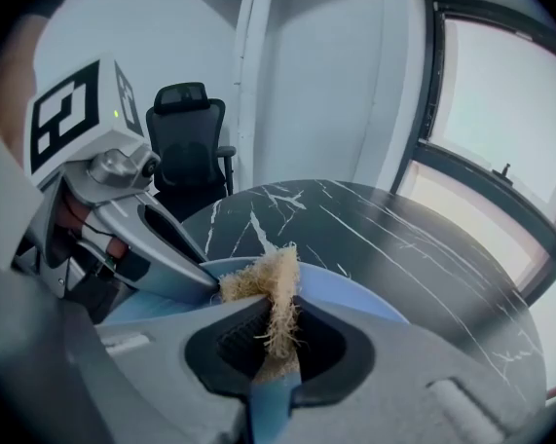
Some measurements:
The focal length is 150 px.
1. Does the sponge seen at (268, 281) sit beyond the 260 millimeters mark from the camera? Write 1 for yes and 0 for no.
0
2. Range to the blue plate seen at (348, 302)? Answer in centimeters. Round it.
Along the camera's viewing axis, the blue plate seen at (348, 302) is 12 centimeters out.
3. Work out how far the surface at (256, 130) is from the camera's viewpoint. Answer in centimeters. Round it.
The surface at (256, 130) is at a depth of 94 centimeters.
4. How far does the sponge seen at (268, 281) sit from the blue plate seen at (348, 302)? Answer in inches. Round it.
Straight-line distance, the blue plate seen at (348, 302) to the sponge seen at (268, 281): 3 inches.
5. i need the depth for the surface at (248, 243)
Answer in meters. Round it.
The camera is separated from the surface at (248, 243) by 0.19 meters.
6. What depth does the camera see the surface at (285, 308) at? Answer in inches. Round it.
Measured from the camera, the surface at (285, 308) is 4 inches away.
